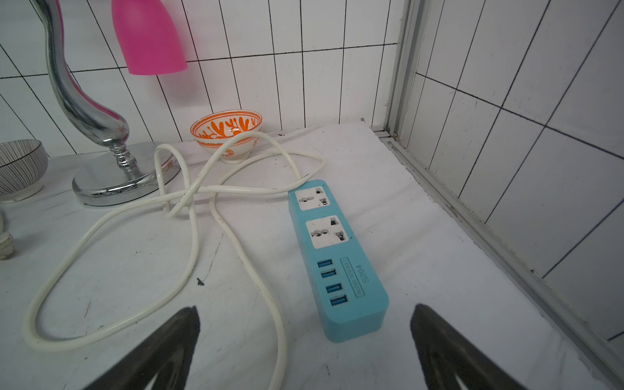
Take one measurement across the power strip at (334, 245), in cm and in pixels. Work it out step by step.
Physical size ≈ 15.9 cm
Endpoints: (315, 180), (362, 335)
Size in the image = √((362 - 315)² + (335 - 180)²) = 162 px
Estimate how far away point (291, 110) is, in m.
0.438
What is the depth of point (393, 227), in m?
0.255
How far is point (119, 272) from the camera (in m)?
0.228
